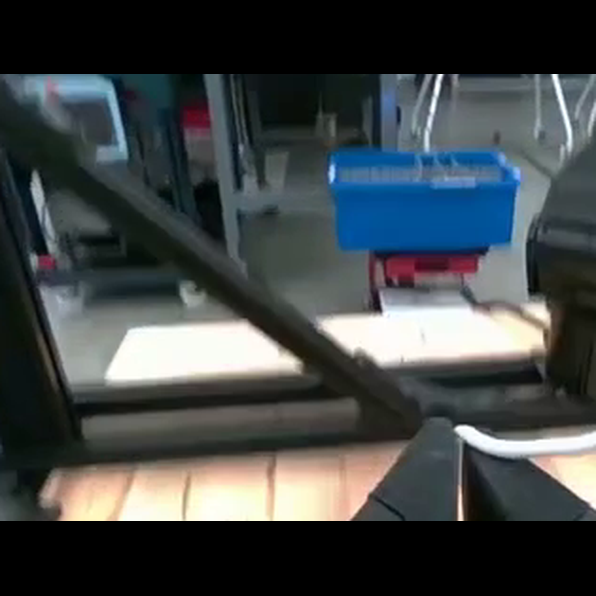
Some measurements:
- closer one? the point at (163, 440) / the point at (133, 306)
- The point at (163, 440)
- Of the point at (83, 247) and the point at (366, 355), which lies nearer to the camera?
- The point at (366, 355)
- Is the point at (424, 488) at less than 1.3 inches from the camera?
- No
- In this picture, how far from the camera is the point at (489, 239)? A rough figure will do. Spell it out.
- Sixty-nine inches
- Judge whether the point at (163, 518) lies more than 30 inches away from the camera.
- No
